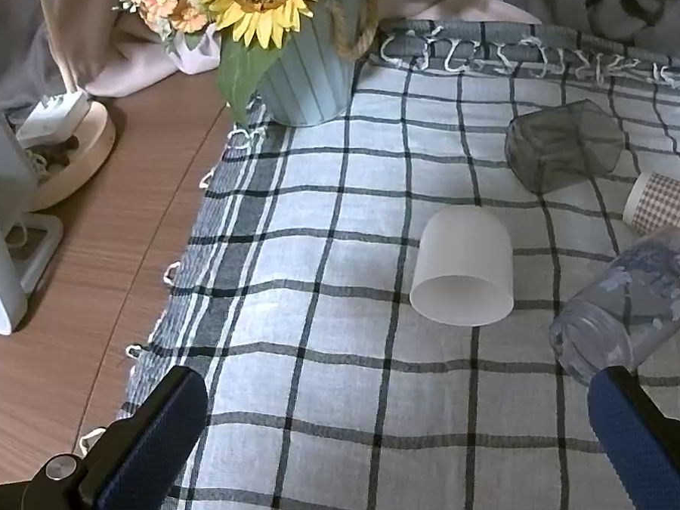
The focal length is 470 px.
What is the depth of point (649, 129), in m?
0.464
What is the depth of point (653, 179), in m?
0.344
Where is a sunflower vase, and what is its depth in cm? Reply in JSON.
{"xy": [305, 81], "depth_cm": 42.5}
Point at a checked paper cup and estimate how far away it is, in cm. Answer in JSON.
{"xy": [679, 209], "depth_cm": 32.1}
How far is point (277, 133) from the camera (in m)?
0.473
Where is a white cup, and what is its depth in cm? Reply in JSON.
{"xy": [464, 266], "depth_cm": 28.3}
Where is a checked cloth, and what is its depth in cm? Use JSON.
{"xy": [373, 443], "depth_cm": 27.5}
